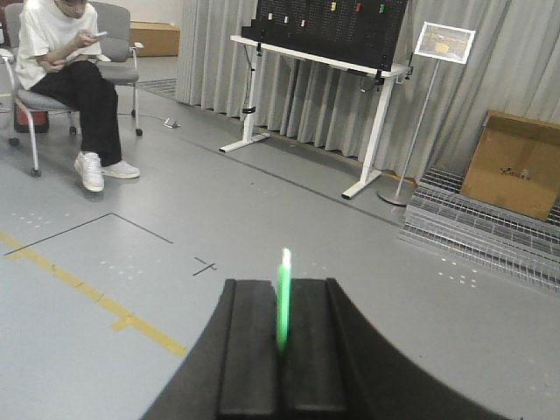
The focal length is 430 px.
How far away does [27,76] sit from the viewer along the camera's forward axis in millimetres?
2368

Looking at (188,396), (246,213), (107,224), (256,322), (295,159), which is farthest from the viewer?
(295,159)

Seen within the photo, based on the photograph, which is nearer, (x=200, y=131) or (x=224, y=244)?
(x=224, y=244)

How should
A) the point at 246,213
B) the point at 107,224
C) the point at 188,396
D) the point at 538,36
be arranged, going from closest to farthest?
the point at 188,396 → the point at 107,224 → the point at 246,213 → the point at 538,36

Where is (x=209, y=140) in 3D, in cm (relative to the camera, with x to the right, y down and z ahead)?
(-54.8, -43.9, 345.3)

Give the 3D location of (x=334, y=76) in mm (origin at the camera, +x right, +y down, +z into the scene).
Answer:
(440, -926, 3373)

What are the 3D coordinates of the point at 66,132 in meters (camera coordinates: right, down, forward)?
(-1.512, -0.450, 3.123)

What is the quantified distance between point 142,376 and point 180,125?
2632 millimetres

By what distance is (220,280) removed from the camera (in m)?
1.828

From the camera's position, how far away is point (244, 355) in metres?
0.088

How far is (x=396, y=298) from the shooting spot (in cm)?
194.1

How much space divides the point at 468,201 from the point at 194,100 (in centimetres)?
270.9

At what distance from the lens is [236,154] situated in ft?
10.707

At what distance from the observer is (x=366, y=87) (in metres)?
2.757

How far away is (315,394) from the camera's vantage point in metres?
0.081

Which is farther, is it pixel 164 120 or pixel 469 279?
pixel 164 120

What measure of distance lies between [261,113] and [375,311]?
2.432m

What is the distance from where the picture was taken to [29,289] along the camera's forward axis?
162.3 centimetres

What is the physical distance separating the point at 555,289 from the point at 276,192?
160.0 cm

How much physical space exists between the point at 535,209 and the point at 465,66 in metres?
1.079

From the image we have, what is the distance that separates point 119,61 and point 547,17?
2980mm

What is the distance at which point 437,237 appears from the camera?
2.524m

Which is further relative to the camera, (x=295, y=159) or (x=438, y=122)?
(x=295, y=159)
